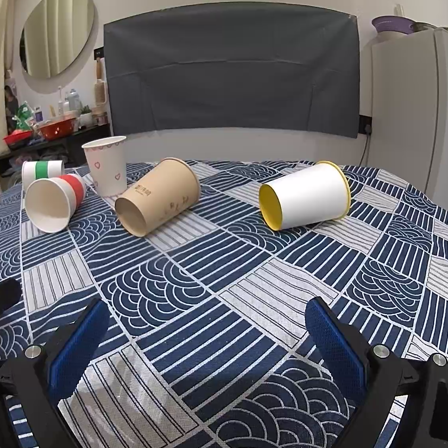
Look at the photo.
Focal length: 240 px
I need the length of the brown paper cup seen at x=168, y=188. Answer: 10.1 centimeters
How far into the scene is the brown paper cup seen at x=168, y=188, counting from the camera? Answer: 25.7 centimeters
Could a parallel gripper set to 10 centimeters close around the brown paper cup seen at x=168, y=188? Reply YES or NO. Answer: YES
